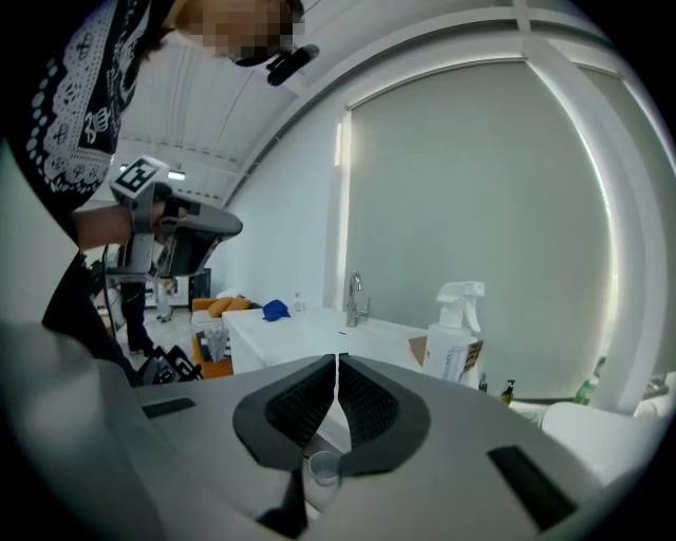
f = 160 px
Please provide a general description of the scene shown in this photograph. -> The photograph shows a bright indoor space through a wide-angle lens, with a pair of dark gripper jaws in the foreground and a white counter with a sink tap and bottles beyond them. A person at the upper left is holding a handheld device bearing a black-and-white marker. Large covered windows are on the right, and seating with cushions is visible in the background.
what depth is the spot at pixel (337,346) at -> 0.570 m
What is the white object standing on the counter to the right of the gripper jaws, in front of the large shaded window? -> It is a spray bottle with a trigger nozzle.
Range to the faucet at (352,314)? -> 0.711 m
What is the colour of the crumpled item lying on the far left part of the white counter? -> The crumpled item is blue.
